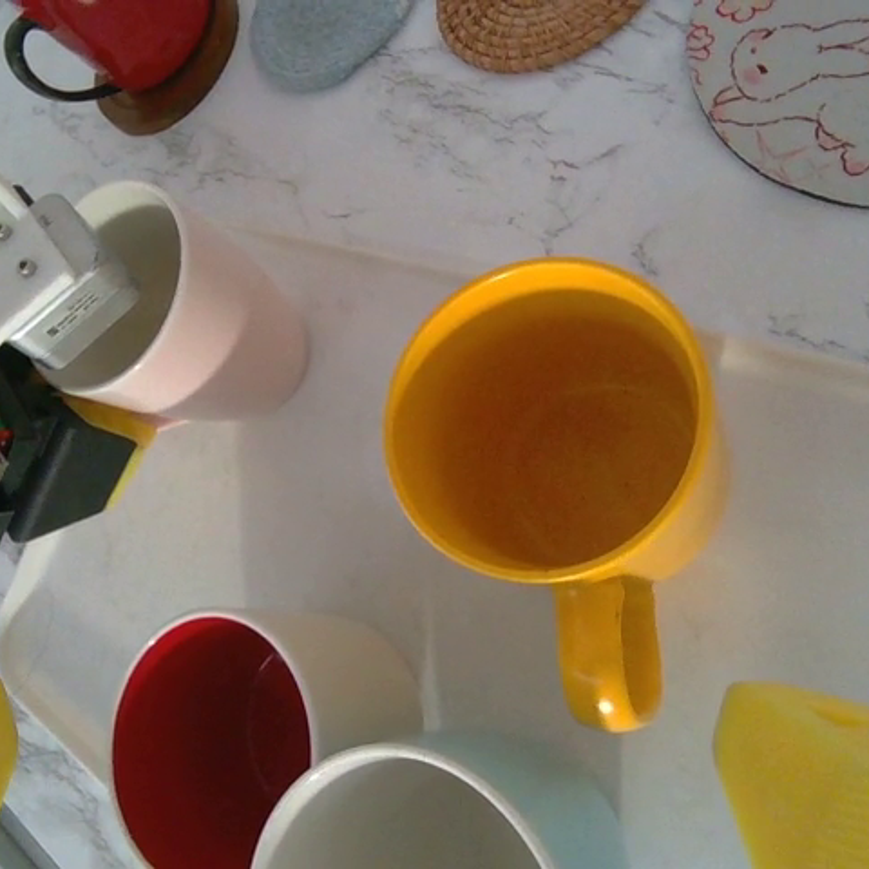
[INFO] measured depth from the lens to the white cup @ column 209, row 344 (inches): 10.1
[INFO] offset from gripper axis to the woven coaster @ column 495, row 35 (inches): right 2.3; up 4.1
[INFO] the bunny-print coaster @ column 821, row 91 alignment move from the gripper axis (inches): right 6.3; up 3.1
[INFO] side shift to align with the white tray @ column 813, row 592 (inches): right 5.4
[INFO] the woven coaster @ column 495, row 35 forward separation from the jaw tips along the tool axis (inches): 11.8
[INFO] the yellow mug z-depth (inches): 10.2
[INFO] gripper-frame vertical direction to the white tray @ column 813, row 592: down
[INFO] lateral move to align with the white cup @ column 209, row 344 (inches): left 2.2
